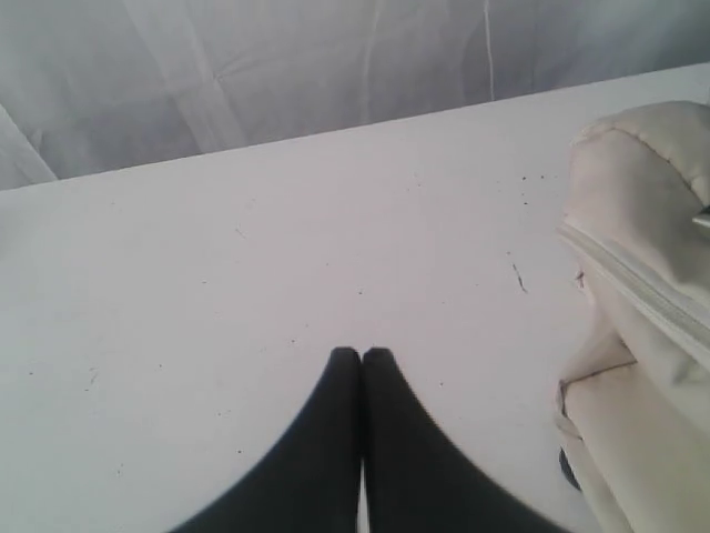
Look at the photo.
How far forward, along the gripper's axis, is the zip at (683, 328) from the tips of the jaws? Give it in cm. Tell me briefly.
Around 6.5 cm forward.
On which side, left or right, of the fingers is the zip at (683, 328)? Tell me briefly.
Looks like right.
